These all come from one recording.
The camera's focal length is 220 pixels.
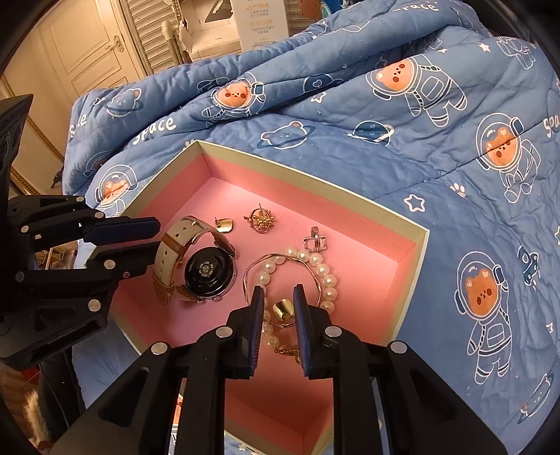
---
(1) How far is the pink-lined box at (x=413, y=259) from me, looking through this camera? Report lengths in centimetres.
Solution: 11.0 centimeters
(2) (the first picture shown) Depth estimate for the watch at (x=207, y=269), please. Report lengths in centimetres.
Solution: 15.1 centimeters
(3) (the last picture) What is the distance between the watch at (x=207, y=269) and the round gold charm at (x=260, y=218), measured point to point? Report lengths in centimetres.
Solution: 5.8 centimeters
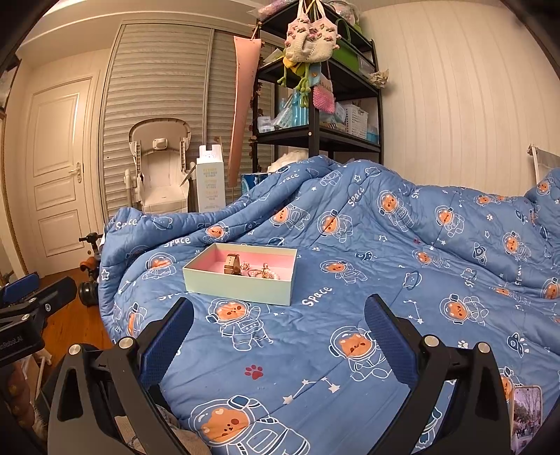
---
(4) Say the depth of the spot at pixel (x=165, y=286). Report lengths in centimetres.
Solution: 37.1 centimeters
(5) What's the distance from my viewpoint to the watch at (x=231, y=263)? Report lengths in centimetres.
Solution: 39.7 centimeters
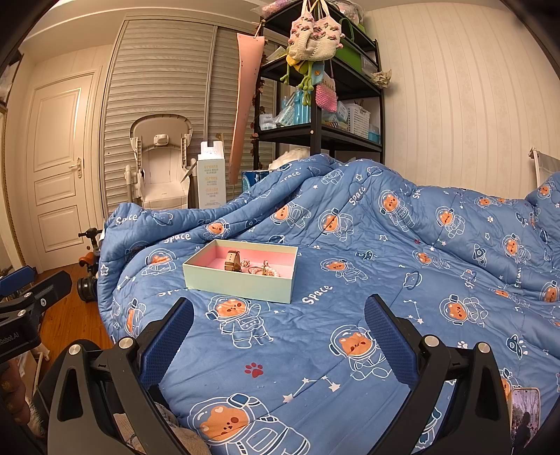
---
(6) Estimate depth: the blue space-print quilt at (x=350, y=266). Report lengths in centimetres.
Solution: 48.5 centimeters
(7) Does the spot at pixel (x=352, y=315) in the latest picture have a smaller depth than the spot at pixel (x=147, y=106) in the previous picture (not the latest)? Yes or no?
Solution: Yes
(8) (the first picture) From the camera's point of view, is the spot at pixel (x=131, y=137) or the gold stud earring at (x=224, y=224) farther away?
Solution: The spot at pixel (x=131, y=137)
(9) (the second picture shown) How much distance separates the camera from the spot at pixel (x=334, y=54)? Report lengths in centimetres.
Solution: 87.5 centimeters
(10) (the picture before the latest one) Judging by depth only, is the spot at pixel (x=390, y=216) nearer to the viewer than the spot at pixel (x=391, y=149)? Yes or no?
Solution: Yes
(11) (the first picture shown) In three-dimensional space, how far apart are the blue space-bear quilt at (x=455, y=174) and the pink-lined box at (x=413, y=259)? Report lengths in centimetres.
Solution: 15.5 centimeters
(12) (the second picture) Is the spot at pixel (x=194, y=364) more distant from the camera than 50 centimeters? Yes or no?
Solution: No
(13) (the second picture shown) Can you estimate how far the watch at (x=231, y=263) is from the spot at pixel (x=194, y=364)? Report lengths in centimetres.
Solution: 21.2 centimeters
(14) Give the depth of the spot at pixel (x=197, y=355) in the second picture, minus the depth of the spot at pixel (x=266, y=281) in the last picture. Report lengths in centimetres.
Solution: -11.8 centimeters
